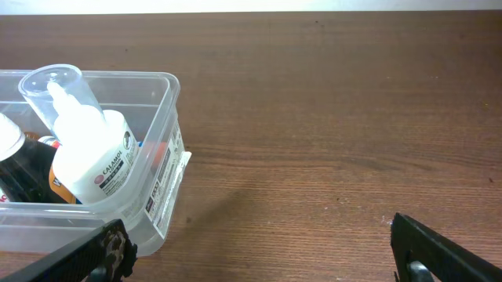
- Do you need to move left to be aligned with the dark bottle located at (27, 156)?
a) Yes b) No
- a) Yes
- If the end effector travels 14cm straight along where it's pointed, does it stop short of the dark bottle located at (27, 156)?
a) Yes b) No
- b) No
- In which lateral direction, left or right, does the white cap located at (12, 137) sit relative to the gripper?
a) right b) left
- b) left
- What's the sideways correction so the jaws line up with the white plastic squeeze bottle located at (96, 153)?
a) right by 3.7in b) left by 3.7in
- b) left by 3.7in
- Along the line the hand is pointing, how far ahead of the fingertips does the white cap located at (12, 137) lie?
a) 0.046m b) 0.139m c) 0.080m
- c) 0.080m
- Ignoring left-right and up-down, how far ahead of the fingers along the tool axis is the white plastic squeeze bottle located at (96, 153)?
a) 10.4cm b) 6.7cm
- b) 6.7cm
